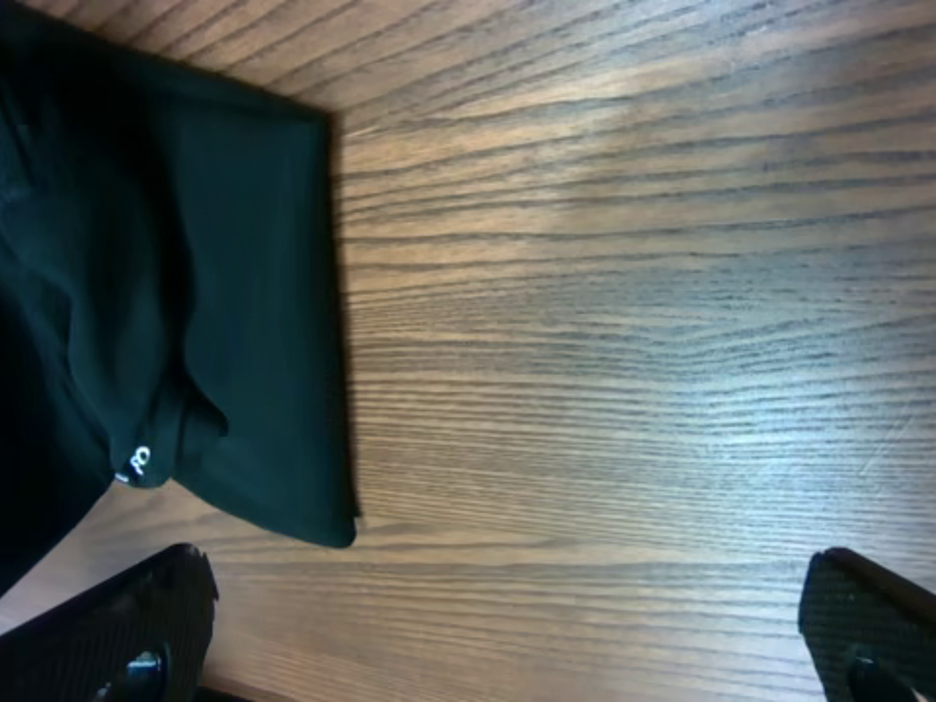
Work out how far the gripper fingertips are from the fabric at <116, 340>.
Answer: That's about 202mm.
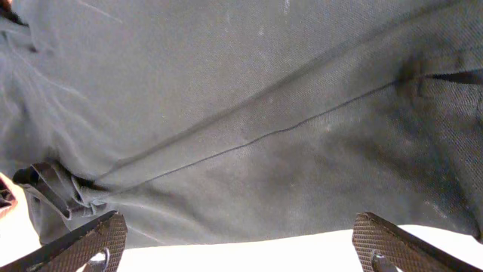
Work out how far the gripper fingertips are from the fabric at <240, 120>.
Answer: That's about 107mm.
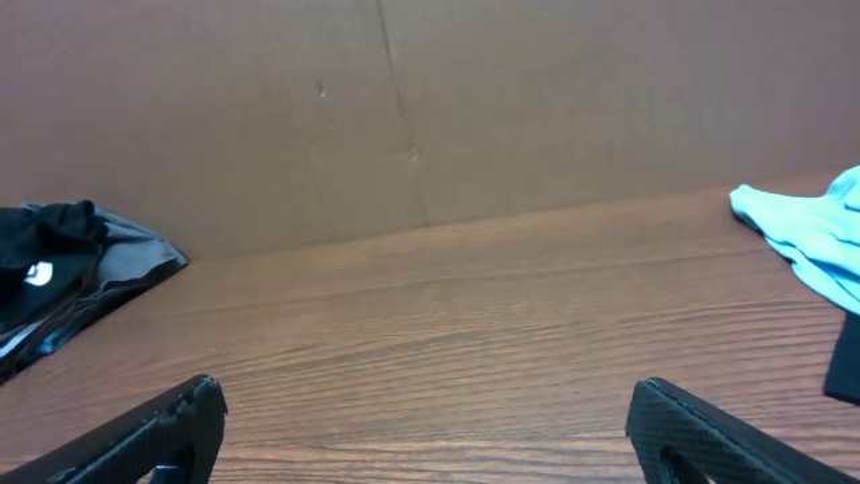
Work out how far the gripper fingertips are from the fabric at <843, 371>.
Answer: That's about 339mm.
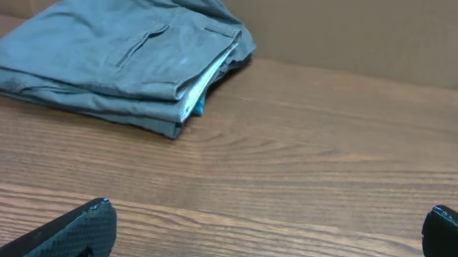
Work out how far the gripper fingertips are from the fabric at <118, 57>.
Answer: That's about 368mm.
